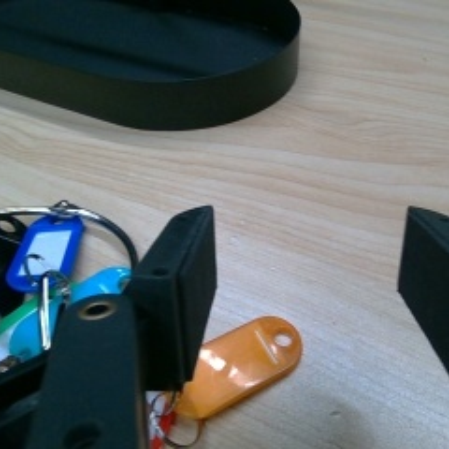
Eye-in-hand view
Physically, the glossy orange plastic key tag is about 4.2 cm in length.
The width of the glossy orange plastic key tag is 2.2 cm.
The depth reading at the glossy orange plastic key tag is 13.3 cm.
